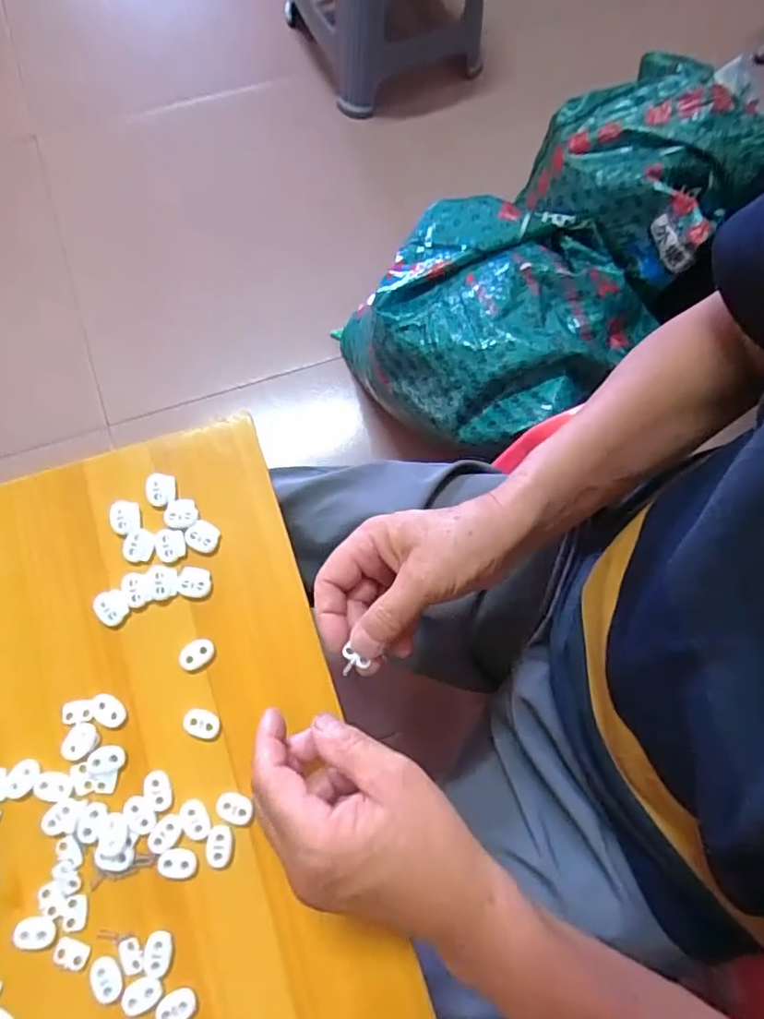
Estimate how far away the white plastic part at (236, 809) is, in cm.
35.3
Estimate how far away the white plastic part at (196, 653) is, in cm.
37.4
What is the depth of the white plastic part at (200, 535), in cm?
38.9
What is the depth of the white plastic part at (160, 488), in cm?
39.6
